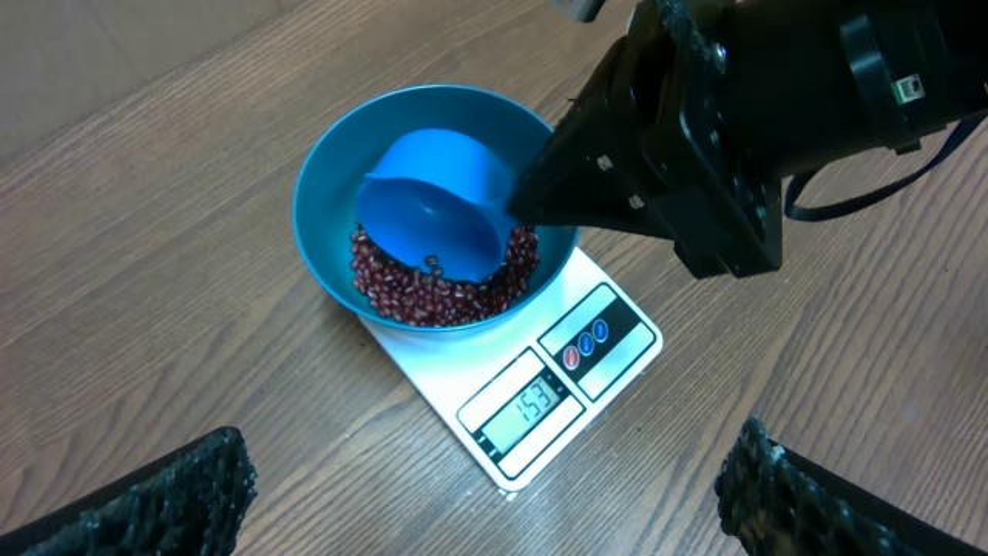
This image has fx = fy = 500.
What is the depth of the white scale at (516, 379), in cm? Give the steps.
Physical size ≈ 15.2 cm
Edge pixels: (435, 411), (601, 269)
Size in the image = sqrt((601 - 435)^2 + (411 - 269)^2) = 218 px
Depth = focal length * physical size / size in the image = 500 * 15.2 / 218 = 34.9 cm
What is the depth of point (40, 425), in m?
0.327
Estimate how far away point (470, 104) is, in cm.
33.1
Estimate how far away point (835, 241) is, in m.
0.405
